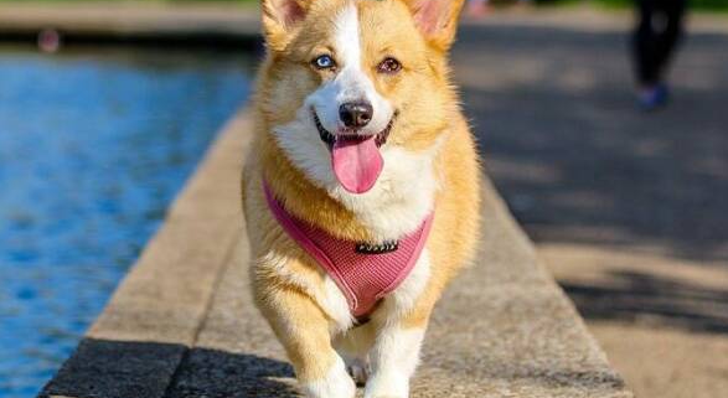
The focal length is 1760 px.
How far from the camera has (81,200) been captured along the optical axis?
1090cm

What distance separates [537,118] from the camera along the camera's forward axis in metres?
14.3

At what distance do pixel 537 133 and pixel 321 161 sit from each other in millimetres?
8710

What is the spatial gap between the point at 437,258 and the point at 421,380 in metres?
0.59

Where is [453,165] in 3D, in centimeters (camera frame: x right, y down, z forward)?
(27, -10, 528)

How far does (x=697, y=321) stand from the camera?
7647 millimetres

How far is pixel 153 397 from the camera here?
17.1ft

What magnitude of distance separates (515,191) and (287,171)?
6.15 m

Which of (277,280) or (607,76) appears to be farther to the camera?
(607,76)

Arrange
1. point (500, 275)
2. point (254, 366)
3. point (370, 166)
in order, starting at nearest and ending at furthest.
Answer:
point (370, 166), point (254, 366), point (500, 275)

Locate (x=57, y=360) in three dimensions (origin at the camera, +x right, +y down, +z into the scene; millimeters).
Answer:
(-1240, 653, 7093)

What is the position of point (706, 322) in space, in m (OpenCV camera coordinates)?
(1.48, 0.54, 7.63)

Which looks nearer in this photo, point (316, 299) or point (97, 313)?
point (316, 299)

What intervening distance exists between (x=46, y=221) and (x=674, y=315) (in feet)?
13.3

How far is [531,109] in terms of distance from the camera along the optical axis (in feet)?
48.6

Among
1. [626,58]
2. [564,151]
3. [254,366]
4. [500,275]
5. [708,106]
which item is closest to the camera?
[254,366]

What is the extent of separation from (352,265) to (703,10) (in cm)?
2272

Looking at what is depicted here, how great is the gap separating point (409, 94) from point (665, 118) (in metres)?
9.77

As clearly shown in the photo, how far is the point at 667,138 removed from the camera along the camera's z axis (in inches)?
518

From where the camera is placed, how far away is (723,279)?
8.45m

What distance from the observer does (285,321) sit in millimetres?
4752

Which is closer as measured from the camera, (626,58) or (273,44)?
(273,44)

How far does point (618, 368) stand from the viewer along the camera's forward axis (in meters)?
6.83
